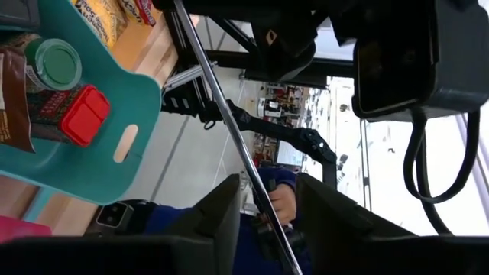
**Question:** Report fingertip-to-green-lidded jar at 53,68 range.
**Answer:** Approx. 220 mm

